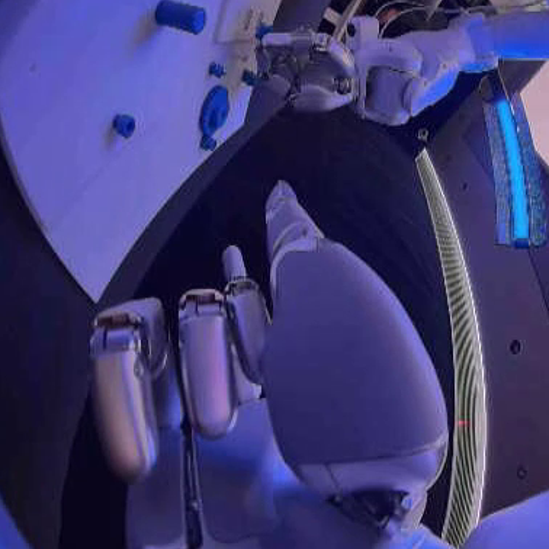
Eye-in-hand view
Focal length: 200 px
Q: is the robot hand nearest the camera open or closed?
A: it looks partly open, with its fingers bent and nothing held in them.
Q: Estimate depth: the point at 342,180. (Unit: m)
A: 1.20 metres
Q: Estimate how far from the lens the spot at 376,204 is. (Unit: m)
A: 1.24 metres
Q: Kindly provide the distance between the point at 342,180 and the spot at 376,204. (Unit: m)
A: 0.30 metres
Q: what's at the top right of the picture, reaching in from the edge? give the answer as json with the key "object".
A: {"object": "robot arm and hand"}
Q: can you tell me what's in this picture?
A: a wrist camera view of a grey robotic hand with jointed fingers, with another robot hand at the top, a pale board with blue parts on the left and a striped curved strip on the right, all in bluish-purple light.
